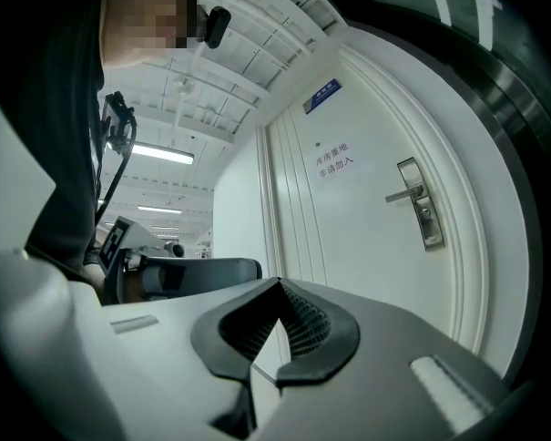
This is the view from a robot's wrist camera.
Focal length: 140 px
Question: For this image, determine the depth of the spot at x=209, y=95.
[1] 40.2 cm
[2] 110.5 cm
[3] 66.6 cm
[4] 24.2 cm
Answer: [2]

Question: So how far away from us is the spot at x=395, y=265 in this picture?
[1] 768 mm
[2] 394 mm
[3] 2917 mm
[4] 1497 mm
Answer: [2]

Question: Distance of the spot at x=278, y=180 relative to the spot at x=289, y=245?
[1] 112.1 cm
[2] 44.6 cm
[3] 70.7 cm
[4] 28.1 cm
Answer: [2]

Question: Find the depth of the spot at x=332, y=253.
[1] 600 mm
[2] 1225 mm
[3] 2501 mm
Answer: [1]

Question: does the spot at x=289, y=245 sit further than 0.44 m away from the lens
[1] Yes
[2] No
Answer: [1]

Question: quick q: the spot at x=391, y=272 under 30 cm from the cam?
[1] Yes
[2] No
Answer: [2]

